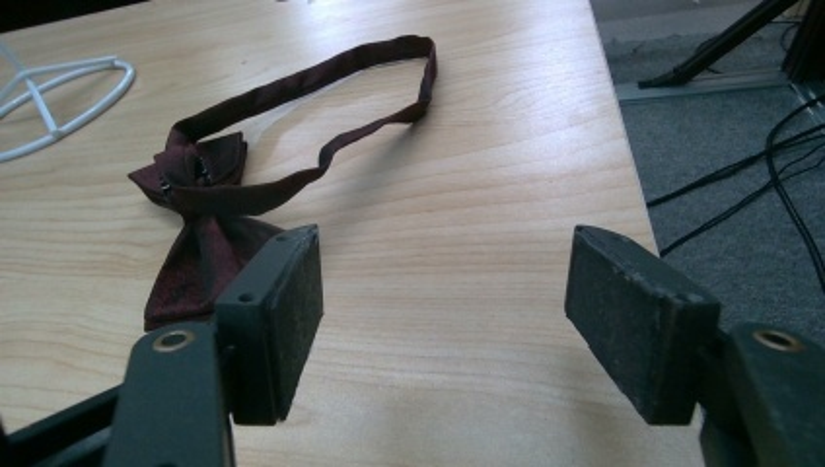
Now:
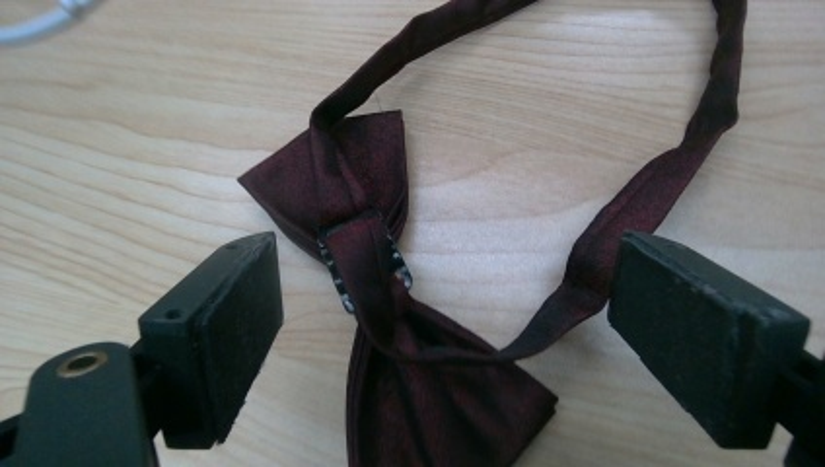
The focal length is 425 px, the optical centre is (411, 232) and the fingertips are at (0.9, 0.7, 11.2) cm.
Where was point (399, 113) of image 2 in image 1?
[240, 134]
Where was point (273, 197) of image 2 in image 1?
[151, 187]
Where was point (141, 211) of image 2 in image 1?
[64, 224]
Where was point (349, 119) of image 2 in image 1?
[208, 141]
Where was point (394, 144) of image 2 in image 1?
[232, 147]
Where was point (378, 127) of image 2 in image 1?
[227, 142]
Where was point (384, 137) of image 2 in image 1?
[228, 144]
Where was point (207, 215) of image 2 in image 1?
[111, 216]
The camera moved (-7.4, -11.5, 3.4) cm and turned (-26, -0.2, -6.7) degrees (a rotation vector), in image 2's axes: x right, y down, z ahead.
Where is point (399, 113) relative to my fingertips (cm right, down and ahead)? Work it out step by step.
Match in image 1: (240, 134)
Lens distortion: small
With the camera's turn undone = (240, 134) rotated by (26, 0.2, 6.7) degrees = (225, -139)
Disparity in y = -139 - 113 = -252 px
Pixels from centre = -139 - 232 = -371 px
Depth = (focal length × move down - pixels from centre × move ahead) / disparity = (425 × (-11.5) - (-371) × 3.4) / (-252) = (-4887.5 - (-1261.4)) / (-252) = -3626.1 / (-252) = 14.4 cm
Right of the camera = (x - centre x) × depth / focal length = (399 - 411) × 14.4 / 425 = -0.4 cm
Down from the camera = (y - centre y) × depth / focal length = (113 - 232) × 14.4 / 425 = -4.0 cm
From the fingertips = (right, down, depth) - fingertips = (-0.4, -4.0, 14.4) - (0.9, 0.7, 11.2) = (-1.3, -4.7, 3.2) cm
If I closed now, would that point be between the fingertips? no
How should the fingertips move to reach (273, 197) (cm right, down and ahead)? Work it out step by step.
Match in image 1: (151, 187)
Lens distortion: small
With the camera's turn undone = (151, 187) rotated by (26, 0.2, 6.7) degrees = (124, -73)
Disparity in y = -73 - 197 = -270 px
Pixels from centre = -73 - 232 = -305 px
Depth = (focal length × move down - pixels from centre × move ahead) / disparity = (425 × (-11.5) - (-305) × 3.4) / (-270) = (-4887.5 - (-1037)) / (-270) = -3850.5 / (-270) = 14.3 cm
Right of the camera = (x - centre x) × depth / focal length = (273 - 411) × 14.3 / 425 = -4.6 cm
Down from the camera = (y - centre y) × depth / focal length = (197 - 232) × 14.3 / 425 = -1.2 cm
From the fingertips = (right, down, depth) - fingertips = (-4.6, -1.2, 14.3) - (0.9, 0.7, 11.2) = (-5.5, -1.9, 3.1) cm
If I closed now, would that point be between the fingertips? no
